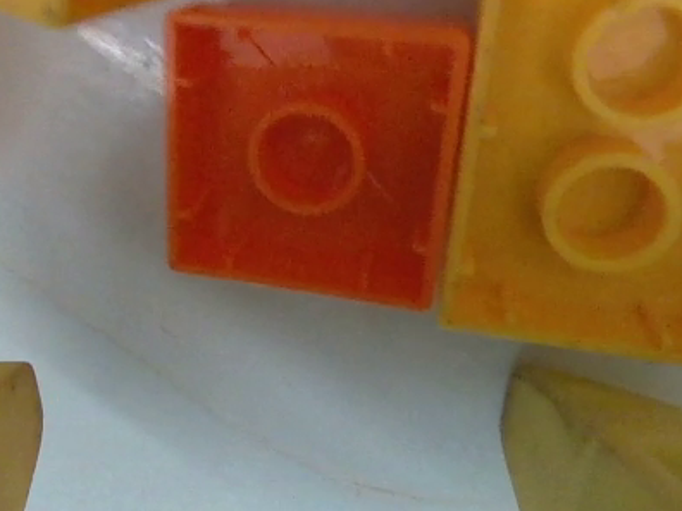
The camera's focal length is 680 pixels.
**Question:** Is it untrue that the orange studded lego located at (317, 121) is not right of the yellow-orange lego located at (646, 92)?
**Answer:** no

**Question:** Sweeping the orange studded lego located at (317, 121) away from the yellow-orange lego located at (646, 92) means moving it which way in the image, left or right?
**Answer:** left

